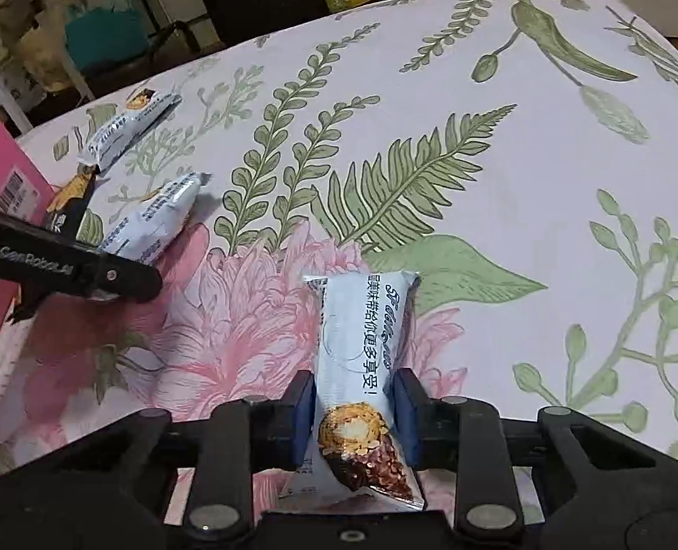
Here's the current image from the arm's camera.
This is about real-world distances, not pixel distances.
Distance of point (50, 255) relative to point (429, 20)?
~0.339 m.
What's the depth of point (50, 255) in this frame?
~0.156 m.
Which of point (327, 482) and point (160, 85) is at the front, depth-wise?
Point (327, 482).
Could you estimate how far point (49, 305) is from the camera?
~0.267 m.
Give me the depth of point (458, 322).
~0.180 m.
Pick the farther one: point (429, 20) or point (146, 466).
Point (429, 20).
